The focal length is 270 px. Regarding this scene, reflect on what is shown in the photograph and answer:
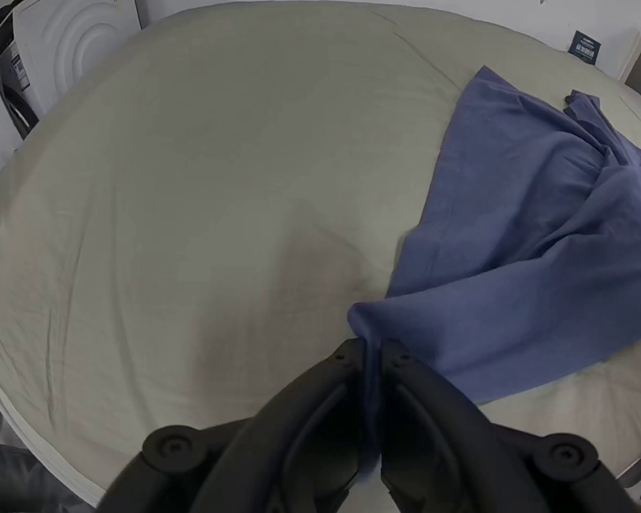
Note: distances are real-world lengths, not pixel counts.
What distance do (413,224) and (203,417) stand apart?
17.1 centimetres

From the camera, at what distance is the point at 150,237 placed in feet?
0.58

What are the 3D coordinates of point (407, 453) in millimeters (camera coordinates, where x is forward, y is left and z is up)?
(69, -24, -64)

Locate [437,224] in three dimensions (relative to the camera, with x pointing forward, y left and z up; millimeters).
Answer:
(164, -76, 20)

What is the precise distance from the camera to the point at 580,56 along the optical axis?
1.763 feet

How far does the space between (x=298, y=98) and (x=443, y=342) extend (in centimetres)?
25.2

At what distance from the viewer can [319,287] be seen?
153mm

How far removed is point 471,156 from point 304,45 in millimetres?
317

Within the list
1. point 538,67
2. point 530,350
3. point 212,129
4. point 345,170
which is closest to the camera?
point 530,350

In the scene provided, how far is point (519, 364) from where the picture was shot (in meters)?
0.12

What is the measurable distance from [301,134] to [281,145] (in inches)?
0.82

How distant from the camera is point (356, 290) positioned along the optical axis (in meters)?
0.15

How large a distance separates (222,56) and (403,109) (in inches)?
12.13

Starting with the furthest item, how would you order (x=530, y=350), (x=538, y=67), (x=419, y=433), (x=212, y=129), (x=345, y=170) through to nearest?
(x=538, y=67) > (x=212, y=129) > (x=345, y=170) > (x=530, y=350) > (x=419, y=433)

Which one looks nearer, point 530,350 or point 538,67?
point 530,350

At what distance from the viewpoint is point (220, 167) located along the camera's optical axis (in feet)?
0.66

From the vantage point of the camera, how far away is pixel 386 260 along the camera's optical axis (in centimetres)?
15.7

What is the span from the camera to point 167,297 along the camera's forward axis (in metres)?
0.15

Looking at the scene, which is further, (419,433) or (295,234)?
(295,234)

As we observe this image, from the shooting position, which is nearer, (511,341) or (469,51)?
(511,341)

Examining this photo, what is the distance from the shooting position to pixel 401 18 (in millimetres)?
454

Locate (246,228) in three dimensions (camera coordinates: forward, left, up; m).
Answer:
(0.173, 0.048, 0.018)

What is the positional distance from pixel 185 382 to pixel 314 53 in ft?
1.30
